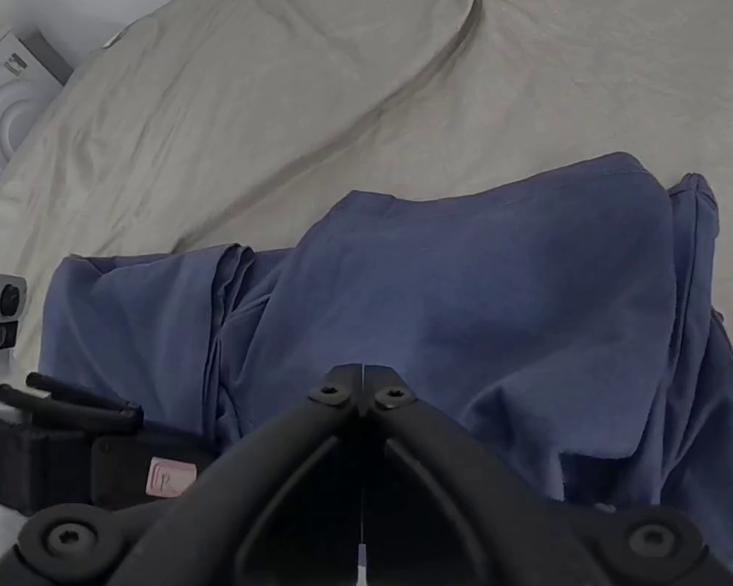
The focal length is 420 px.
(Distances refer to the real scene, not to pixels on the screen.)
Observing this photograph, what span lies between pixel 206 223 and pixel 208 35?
1.374ft

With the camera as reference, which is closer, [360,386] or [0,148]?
[360,386]

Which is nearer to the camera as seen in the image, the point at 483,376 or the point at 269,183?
the point at 483,376

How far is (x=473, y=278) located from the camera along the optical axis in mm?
163

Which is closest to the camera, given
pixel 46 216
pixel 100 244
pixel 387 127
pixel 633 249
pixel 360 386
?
pixel 360 386

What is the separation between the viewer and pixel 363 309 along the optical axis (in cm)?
18.7

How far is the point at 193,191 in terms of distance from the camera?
1.105 ft

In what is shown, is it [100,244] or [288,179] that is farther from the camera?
[100,244]

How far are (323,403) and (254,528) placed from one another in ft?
0.116

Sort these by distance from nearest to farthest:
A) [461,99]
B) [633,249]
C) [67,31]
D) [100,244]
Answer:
[633,249] < [461,99] < [100,244] < [67,31]

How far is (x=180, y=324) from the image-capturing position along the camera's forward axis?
25.1cm

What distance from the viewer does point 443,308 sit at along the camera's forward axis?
0.544 ft

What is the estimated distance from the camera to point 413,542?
80 millimetres

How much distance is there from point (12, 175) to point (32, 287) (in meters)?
0.656

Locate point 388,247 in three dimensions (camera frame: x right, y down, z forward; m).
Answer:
(0.010, -0.021, 0.192)

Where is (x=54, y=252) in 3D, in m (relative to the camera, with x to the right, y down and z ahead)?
(-0.379, -0.027, 0.424)

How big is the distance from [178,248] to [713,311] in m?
0.341

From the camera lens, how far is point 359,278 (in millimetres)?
194

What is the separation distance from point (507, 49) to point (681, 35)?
0.402ft

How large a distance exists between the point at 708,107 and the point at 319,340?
240 millimetres

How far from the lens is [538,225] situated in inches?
6.15

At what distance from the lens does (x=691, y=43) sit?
7.00 inches

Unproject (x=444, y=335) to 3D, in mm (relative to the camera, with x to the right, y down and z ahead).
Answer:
(30, 17, 164)
